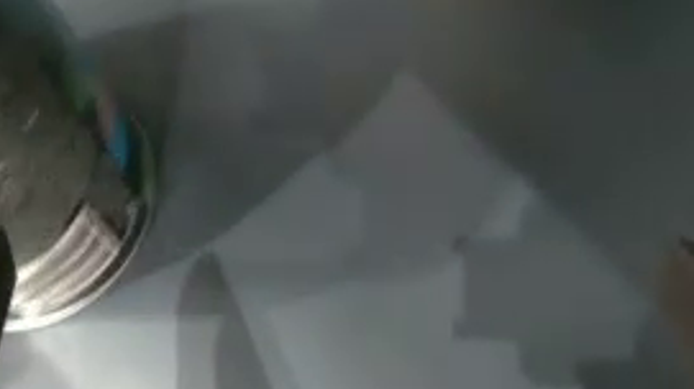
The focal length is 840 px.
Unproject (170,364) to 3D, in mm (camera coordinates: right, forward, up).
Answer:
(-44, 203, -43)

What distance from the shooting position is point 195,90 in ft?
0.76

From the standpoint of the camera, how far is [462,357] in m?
0.21

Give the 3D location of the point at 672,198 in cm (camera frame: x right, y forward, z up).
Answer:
(8.3, 22.4, -0.2)

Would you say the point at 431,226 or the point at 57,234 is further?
the point at 431,226

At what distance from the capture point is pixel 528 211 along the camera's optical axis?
0.725ft

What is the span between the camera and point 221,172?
0.22 metres

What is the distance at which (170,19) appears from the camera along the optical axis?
238mm

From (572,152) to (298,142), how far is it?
0.236ft

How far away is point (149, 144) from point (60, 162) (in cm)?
6.3

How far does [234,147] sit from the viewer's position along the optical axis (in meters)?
0.23

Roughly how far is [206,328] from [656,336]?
11.1cm

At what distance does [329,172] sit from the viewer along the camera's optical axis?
223 mm

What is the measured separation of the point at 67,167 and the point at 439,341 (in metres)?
0.10

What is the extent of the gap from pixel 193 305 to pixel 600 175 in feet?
0.36

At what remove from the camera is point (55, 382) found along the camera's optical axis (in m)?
0.20

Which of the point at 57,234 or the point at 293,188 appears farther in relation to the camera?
the point at 293,188

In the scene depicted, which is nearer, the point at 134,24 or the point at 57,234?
the point at 57,234

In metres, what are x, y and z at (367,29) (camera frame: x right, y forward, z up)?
(0.005, 0.238, 0.045)

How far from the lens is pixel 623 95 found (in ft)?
0.77

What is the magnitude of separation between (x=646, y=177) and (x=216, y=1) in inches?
4.95
